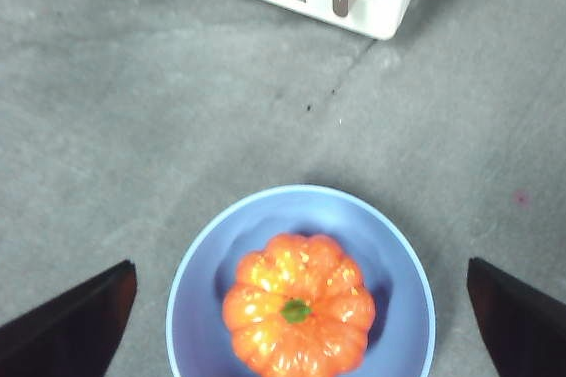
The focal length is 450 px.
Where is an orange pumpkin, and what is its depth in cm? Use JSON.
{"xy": [298, 311], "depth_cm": 22.4}
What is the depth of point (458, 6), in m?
0.35
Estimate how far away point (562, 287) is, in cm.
28.0
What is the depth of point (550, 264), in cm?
28.4
